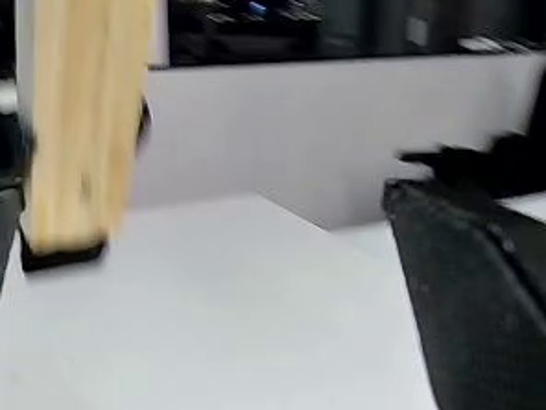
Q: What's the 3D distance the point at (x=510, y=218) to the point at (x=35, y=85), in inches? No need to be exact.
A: 5 in
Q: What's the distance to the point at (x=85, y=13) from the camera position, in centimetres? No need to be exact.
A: 15 cm
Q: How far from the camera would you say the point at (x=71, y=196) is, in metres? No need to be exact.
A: 0.18 m
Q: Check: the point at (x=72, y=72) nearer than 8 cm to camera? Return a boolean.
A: false
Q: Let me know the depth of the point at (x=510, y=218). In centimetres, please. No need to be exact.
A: 8 cm
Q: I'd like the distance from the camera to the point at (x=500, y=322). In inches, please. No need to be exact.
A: 3 in
